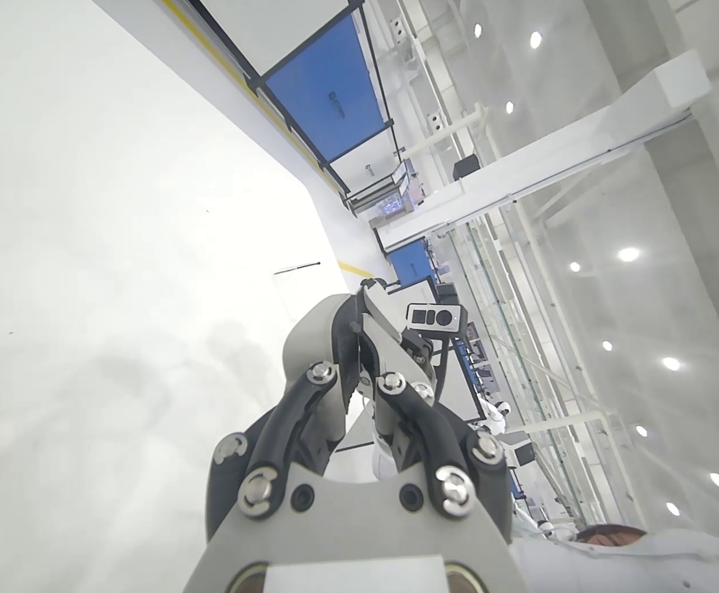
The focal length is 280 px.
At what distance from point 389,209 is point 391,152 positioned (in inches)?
31.04

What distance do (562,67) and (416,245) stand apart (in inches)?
91.23

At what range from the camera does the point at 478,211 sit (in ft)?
10.34

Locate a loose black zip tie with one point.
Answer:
(296, 268)

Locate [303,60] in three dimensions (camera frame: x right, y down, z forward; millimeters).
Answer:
(-412, -1718, 1982)

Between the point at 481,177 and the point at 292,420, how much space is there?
11.596 ft

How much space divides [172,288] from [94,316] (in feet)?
0.23

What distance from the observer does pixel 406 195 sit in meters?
3.61

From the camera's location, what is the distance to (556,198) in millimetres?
3386

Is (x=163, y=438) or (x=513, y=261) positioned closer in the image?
(x=163, y=438)

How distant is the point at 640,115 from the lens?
6.327 ft

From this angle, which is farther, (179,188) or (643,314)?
(643,314)

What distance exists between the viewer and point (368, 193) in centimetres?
350.8

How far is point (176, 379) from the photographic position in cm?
20.6

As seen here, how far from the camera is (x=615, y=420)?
11.029ft

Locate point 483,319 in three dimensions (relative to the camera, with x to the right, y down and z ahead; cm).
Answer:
(217.5, 41.1, 451.7)

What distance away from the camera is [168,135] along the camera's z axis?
0.31 metres
